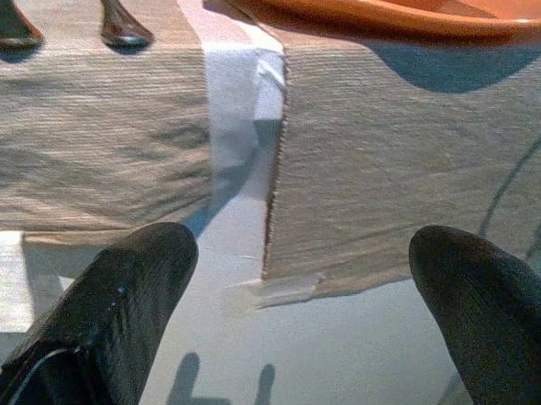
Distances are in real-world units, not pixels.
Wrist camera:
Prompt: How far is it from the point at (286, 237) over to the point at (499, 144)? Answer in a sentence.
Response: They're about 14.9 centimeters apart.

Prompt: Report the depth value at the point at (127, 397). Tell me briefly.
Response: Roughly 6.8 centimeters from the viewpoint.

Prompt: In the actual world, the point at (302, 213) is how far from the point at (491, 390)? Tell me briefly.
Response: Roughly 16.8 centimeters in a straight line.

